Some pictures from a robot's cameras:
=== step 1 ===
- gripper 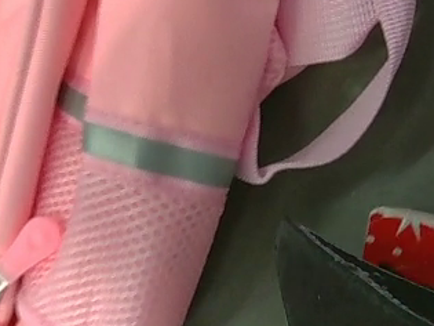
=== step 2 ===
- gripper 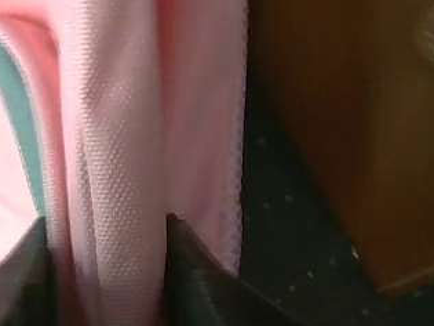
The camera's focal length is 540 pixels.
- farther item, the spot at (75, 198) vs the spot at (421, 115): The spot at (421, 115)
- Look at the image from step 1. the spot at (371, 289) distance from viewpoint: 102 mm
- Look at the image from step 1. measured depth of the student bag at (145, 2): 150 mm
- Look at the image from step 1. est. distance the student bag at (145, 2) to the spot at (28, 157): 67 mm
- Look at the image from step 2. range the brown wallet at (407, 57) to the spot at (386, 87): 9 mm
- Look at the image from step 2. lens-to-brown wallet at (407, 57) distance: 151 mm
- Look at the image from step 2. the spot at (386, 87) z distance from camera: 155 mm
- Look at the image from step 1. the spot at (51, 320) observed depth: 180 mm
